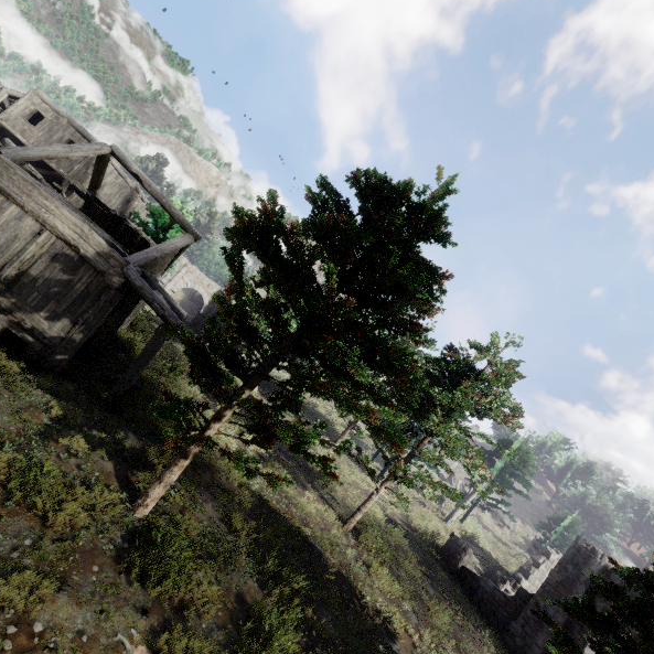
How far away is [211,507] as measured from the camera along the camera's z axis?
394 inches

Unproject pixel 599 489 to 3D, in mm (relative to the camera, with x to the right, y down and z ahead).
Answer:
(49704, 29743, 64094)

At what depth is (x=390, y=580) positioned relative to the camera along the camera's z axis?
13.7 m

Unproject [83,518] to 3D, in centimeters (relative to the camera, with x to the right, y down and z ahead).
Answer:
(-486, 384, 686)

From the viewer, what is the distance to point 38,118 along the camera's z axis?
79.2ft

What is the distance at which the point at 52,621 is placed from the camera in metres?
4.91

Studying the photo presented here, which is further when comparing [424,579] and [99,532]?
[424,579]

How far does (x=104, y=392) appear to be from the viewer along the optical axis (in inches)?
440

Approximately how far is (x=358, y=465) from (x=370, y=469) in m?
12.5

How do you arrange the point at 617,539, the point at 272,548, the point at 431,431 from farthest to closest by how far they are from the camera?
the point at 617,539
the point at 431,431
the point at 272,548

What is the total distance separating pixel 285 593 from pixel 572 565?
1505cm

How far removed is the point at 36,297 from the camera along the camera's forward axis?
10.6 meters

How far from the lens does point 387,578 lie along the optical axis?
42.5 feet

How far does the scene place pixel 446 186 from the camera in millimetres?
9495

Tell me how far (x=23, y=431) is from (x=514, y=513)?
69.0 meters

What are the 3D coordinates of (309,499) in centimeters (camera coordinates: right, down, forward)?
(-78, 755, 1518)

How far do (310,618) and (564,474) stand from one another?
79879 millimetres

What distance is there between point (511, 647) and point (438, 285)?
17.4 meters

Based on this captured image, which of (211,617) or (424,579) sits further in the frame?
(424,579)

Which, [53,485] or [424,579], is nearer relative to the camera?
[53,485]

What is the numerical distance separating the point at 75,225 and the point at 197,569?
34.0 feet

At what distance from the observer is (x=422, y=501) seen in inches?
1162

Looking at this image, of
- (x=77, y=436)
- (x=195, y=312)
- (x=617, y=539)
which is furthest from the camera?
(x=617, y=539)
